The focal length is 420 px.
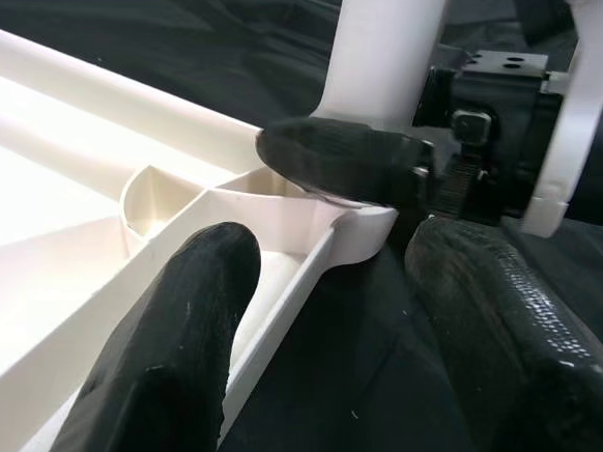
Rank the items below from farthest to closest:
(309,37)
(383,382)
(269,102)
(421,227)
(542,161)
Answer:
(309,37), (269,102), (383,382), (542,161), (421,227)

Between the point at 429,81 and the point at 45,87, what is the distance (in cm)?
20.5

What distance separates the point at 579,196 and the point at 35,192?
0.746 feet

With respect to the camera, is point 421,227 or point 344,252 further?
point 344,252

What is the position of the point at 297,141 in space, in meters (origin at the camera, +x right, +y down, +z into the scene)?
(-0.001, -0.031, 0.153)

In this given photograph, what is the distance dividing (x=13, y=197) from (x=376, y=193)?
172 millimetres

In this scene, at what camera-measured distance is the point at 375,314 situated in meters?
0.194

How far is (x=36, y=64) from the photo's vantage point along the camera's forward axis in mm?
221

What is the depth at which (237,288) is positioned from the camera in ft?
0.282

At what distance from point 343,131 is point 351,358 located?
0.093 m

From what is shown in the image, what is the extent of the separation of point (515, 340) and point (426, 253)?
32 mm

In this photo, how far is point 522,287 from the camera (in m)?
0.066

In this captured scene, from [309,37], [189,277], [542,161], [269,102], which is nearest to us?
[189,277]

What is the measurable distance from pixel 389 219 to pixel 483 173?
52mm

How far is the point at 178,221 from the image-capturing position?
166 mm

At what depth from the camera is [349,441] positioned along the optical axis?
15.1 centimetres

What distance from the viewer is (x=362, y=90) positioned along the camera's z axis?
0.151m

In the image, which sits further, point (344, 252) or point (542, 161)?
point (344, 252)

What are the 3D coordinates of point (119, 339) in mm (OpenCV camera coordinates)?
(-27, 17, 62)

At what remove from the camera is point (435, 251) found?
86 mm

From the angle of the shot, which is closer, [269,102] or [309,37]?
[269,102]

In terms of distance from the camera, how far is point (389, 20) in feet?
0.453

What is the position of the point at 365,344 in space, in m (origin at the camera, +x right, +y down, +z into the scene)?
(0.027, 0.051, 0.181)
